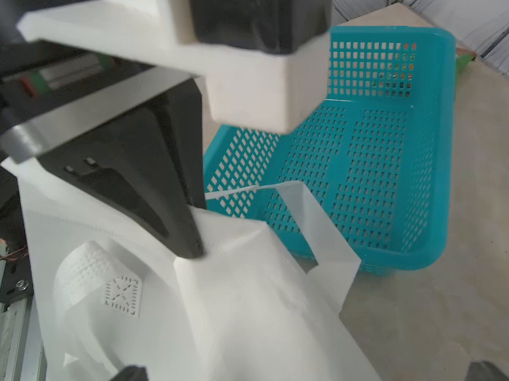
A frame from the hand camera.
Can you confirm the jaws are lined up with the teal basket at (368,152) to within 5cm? No
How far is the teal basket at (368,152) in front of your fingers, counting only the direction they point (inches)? It's 14.8in.
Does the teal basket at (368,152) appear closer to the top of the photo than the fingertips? Yes.
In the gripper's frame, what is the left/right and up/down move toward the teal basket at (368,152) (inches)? Go 3.7in right and 3.1in down.
